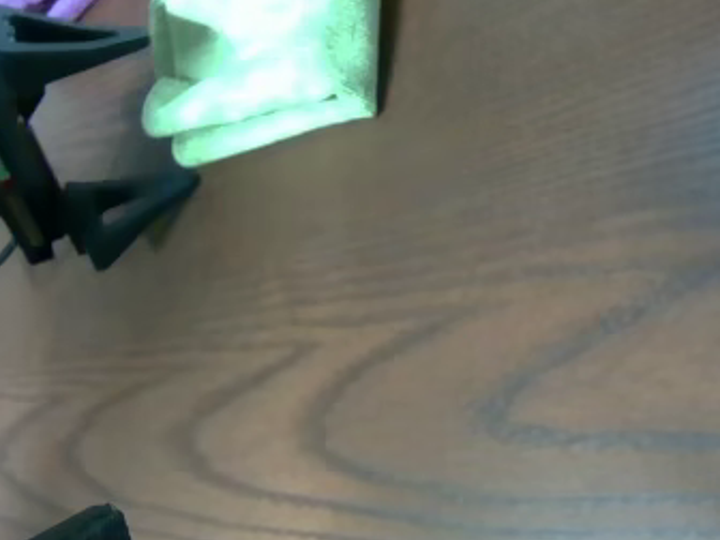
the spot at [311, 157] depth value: 38.6 centimeters
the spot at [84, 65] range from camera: 36.5 centimeters
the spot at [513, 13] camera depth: 32.3 centimeters
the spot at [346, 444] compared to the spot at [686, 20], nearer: The spot at [686, 20]
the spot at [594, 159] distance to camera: 27.3 centimeters
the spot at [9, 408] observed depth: 52.2 centimeters
